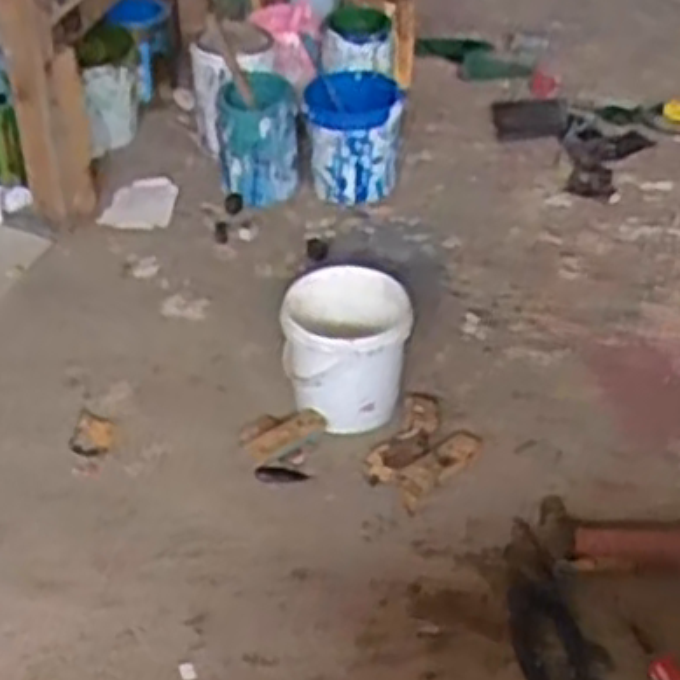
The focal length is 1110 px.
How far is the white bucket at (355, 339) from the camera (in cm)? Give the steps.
Opposite edges: (346, 265), (346, 435)
Actual span ≈ 17.0 cm
Span in the image = 435 − 265 = 170 px
Depth = focal length × actual span / span in the image = 1110 × 17.0 / 170 = 111.0 cm
